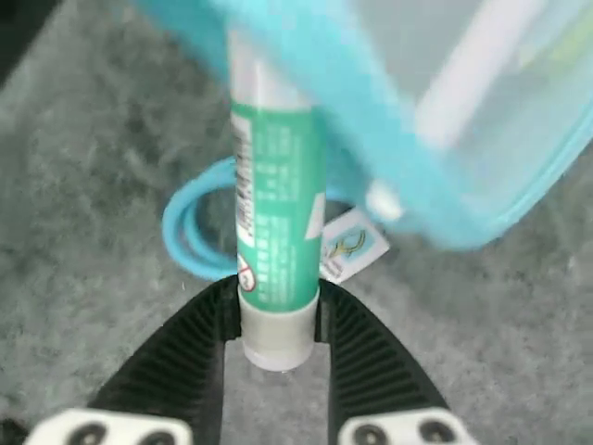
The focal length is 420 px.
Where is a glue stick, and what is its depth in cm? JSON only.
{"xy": [281, 150], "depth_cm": 9.1}
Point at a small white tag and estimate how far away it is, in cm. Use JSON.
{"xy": [353, 245], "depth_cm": 16.8}
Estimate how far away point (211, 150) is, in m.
0.153
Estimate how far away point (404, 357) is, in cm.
9.4
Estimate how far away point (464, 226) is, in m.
0.105
